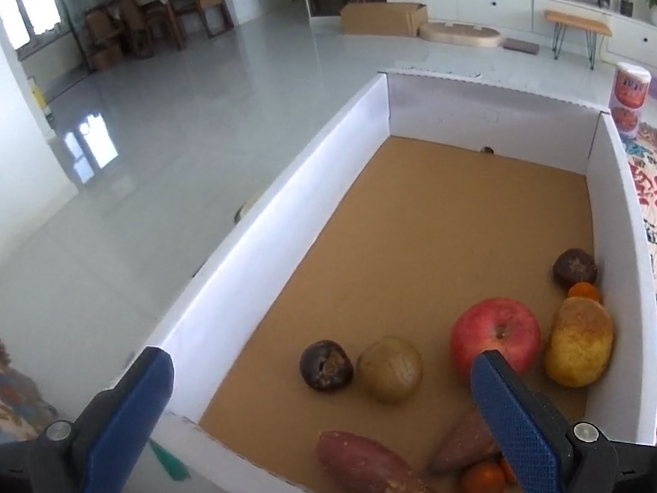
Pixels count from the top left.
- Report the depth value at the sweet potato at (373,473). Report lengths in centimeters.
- 20 cm
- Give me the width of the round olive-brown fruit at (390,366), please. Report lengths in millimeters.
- 46 mm
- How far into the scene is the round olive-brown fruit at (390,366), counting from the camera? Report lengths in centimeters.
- 25 cm
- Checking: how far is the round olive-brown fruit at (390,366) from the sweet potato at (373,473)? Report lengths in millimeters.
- 77 mm
